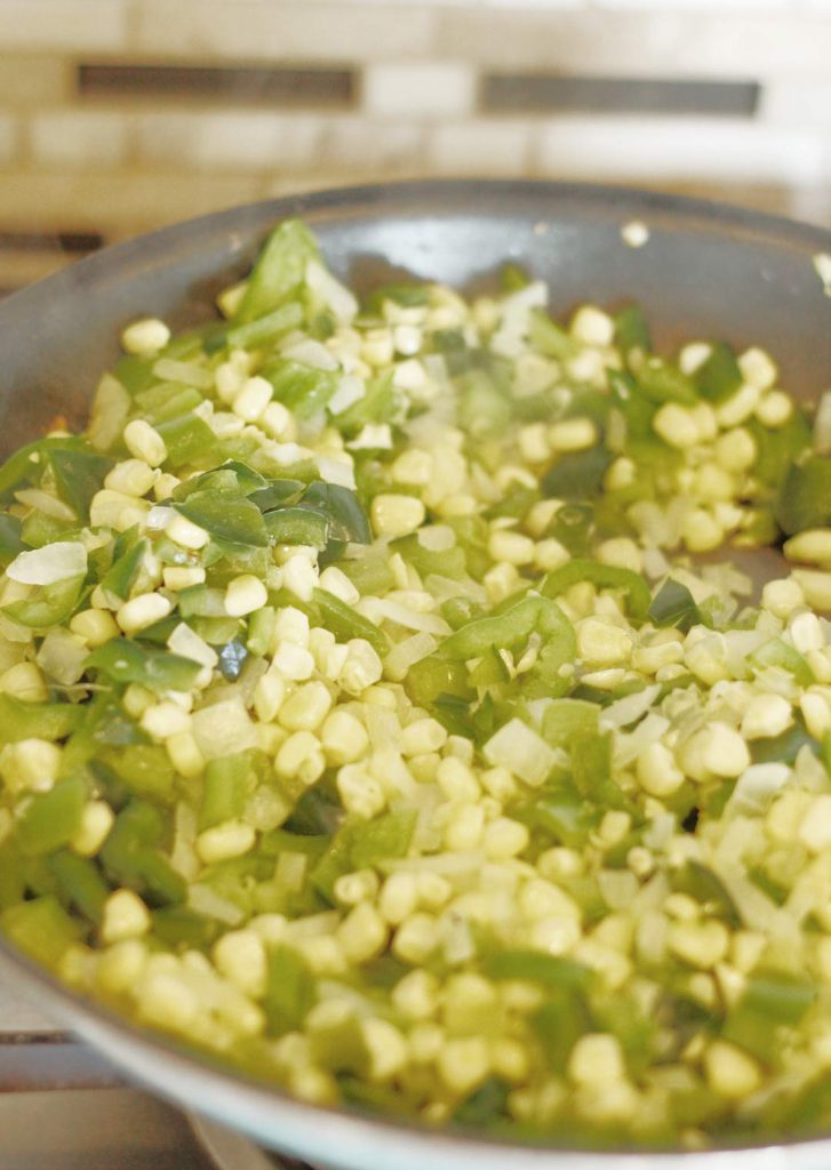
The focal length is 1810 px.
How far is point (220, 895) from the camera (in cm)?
30.3
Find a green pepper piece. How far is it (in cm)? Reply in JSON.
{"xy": [514, 632], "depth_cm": 33.7}
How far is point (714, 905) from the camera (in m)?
0.302
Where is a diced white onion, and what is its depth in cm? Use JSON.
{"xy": [49, 565], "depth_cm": 33.0}
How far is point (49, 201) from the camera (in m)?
0.456
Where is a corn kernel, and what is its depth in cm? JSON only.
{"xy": [242, 961], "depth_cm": 29.2}
